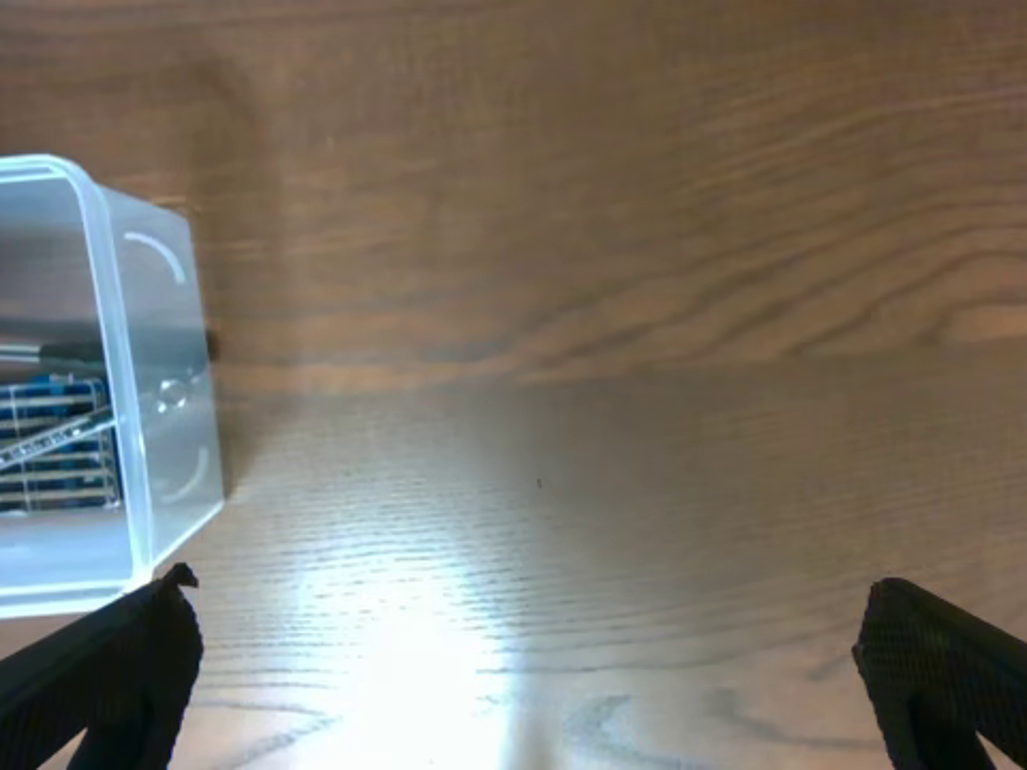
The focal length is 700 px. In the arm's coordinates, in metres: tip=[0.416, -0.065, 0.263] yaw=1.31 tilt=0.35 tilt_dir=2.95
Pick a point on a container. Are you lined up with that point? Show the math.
Container: at (22, 255)
Where the gripper would land: (538, 408)
Offset right in the image ≈ -0.277 m
Offset up in the image ≈ 0.081 m
Image right, in the arm's axes = (cos(yaw), sin(yaw)) = (cos(1.31), sin(1.31)) = (0.258, 0.966)
Image up, in the arm's axes = (-sin(yaw), cos(yaw)) = (-0.966, 0.258)
Move = offset right × image right + offset up × image up = -0.277 × (0.258, 0.966) + 0.081 × (-0.966, 0.258) = (-0.150, -0.247) m
Target = tip + move = (0.416, -0.065) + (-0.150, -0.247) = (0.266, -0.312) m
Length of the move = √((-0.150)² + (-0.247)²) = 0.289 m
Lined up (within 0.02 m)? 0.289 ≥ 0.02, so no
